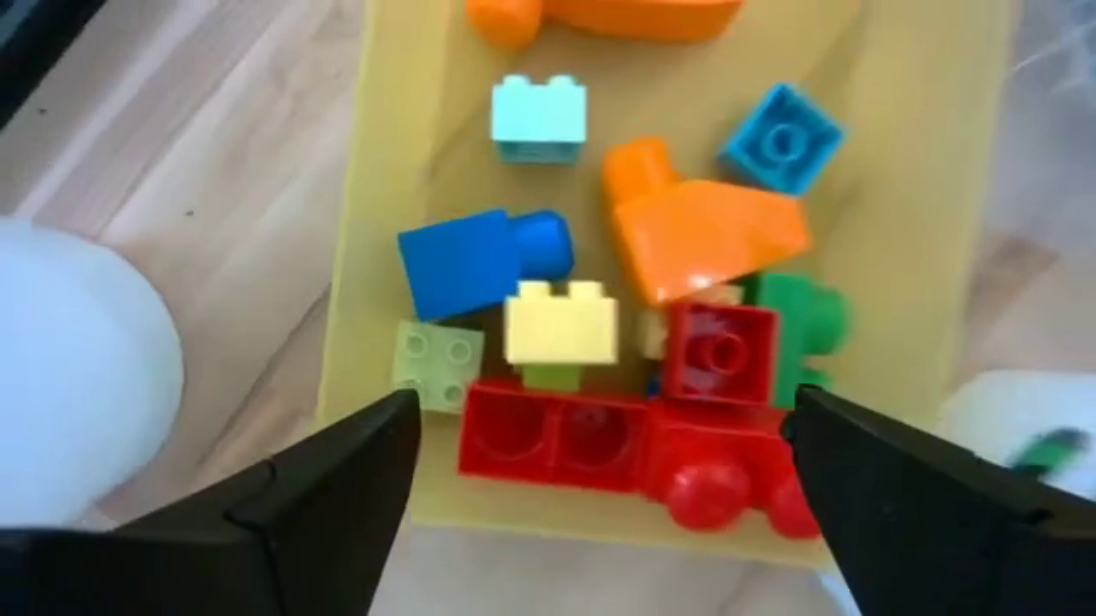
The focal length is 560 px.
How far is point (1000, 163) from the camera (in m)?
0.232
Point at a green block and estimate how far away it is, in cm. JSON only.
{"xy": [792, 317], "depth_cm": 19.8}
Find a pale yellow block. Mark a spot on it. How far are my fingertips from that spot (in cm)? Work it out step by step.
Where the fingertips would meet: pixel (604, 409), depth ≈ 11.0 cm
Pale yellow block: pixel (564, 322), depth ≈ 16.6 cm
Forward = object depth − fingertip depth = 16.6 − 11.0 = 5.6 cm
Right of the fingertips ≈ -0.7 cm
Down from the fingertips ≈ -1.6 cm
Total distance = √(forward² + right² + down²) = √(5.6² + (-0.7)² + (-1.6)²) = 5.9 cm
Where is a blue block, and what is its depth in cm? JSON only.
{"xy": [471, 264], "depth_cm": 19.6}
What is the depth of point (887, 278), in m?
0.234
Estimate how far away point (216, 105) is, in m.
0.223
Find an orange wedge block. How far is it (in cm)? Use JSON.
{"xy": [702, 231], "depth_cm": 19.5}
